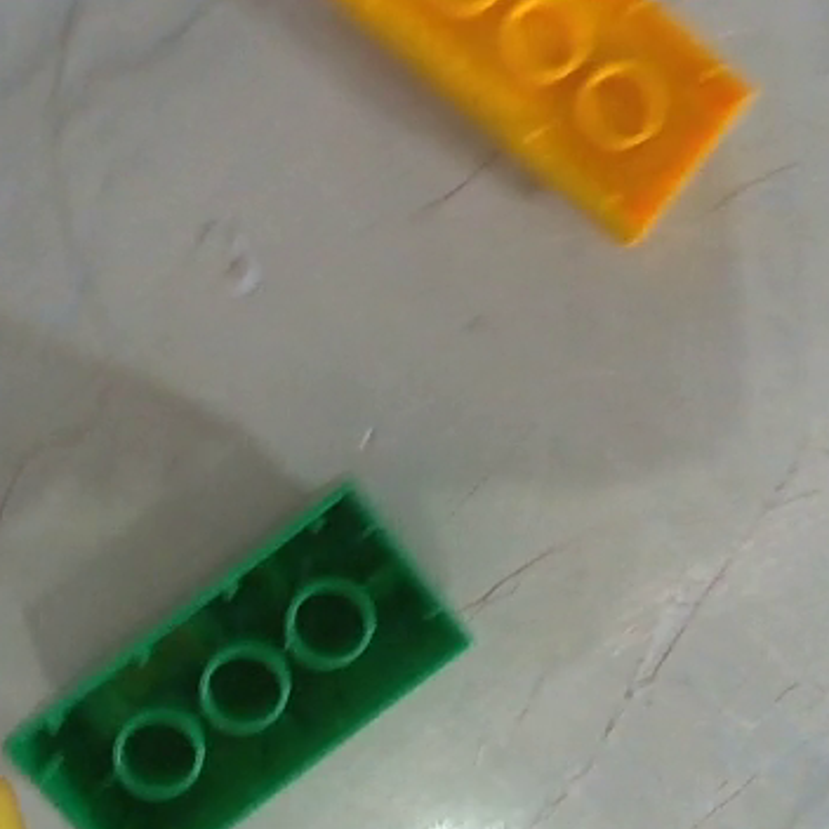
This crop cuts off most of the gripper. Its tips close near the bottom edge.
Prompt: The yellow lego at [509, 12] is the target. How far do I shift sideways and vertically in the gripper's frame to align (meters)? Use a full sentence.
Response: In the gripper's own frame, pointing the fingers straight at the yellow lego at [509, 12] calls for a shift of 0.004 meters to the right and 0.074 meters up.

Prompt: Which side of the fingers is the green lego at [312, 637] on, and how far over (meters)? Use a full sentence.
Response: Seen from the wrist camera, the green lego at [312, 637] is offset from the fingertips by 0.026 meters to the left.

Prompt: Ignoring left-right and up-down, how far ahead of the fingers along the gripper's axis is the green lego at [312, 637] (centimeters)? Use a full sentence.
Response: Along where the gripper points, the separation between its tips and the green lego at [312, 637] is 4.8 centimeters.

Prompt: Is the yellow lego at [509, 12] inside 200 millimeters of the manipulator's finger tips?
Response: yes

